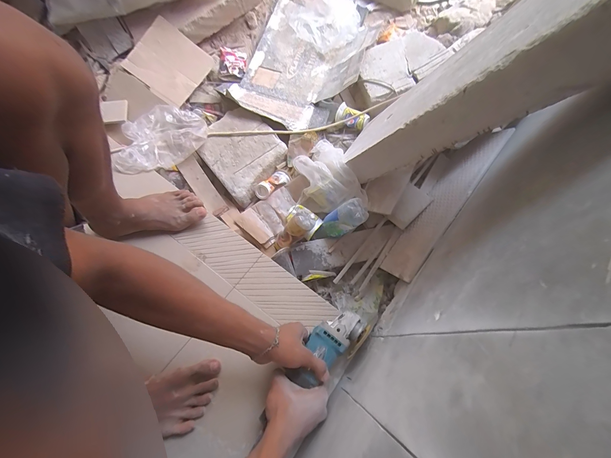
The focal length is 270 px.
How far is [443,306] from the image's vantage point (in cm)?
33.8

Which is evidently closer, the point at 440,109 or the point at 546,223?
the point at 546,223

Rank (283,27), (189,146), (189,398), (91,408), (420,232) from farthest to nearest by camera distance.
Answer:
(283,27) > (189,146) > (420,232) > (189,398) > (91,408)

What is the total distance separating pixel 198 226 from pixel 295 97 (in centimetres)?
49.7

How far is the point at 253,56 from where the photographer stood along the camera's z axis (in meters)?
0.86

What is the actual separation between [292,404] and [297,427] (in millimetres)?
29

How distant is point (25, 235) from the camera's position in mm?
207

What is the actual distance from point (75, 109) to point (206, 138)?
0.48 meters

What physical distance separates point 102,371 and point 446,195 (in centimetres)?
67.9

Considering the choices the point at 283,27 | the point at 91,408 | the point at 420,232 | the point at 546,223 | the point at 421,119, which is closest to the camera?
the point at 546,223

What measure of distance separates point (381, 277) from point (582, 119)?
45.0cm

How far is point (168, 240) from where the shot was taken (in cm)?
63.1

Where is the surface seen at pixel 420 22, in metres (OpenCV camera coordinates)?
(0.401, -0.722, 0.930)

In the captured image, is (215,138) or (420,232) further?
(215,138)

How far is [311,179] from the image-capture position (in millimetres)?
676

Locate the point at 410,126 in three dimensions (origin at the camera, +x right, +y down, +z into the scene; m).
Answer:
(0.168, -0.165, 0.428)

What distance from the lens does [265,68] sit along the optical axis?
0.85 m

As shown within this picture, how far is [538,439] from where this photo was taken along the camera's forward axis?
137 mm

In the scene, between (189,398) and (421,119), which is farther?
(189,398)

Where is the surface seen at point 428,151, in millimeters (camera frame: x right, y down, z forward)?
(206, -130, 448)

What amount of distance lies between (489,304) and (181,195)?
0.63 metres

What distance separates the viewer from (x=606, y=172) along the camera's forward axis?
0.734 feet

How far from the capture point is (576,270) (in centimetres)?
18.6
